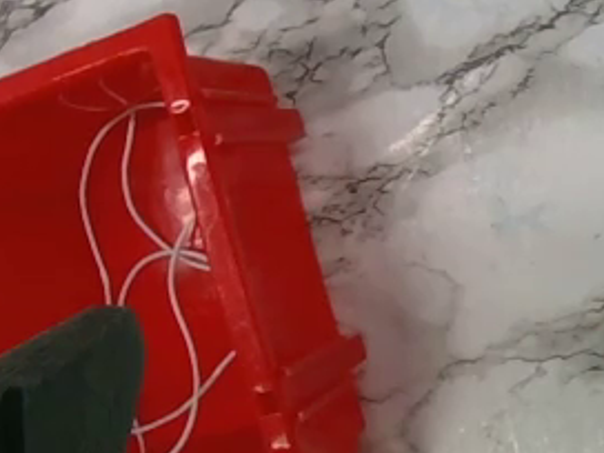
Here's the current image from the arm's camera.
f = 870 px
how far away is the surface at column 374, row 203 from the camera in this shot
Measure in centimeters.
33.1
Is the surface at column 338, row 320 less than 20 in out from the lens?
yep
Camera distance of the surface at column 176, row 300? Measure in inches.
14.4
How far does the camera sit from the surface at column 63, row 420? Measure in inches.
4.8
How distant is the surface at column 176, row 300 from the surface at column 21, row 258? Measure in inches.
2.4
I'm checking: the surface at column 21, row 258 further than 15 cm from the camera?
yep
